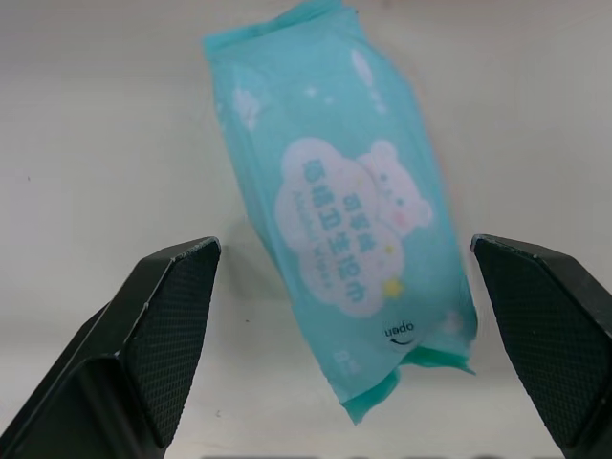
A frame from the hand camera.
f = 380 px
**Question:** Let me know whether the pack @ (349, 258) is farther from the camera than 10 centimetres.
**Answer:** Nope

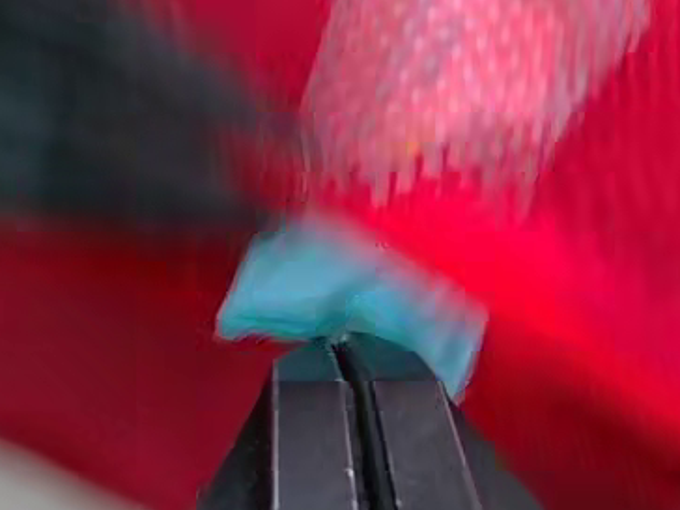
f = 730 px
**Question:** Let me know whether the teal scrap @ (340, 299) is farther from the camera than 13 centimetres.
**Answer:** Nope

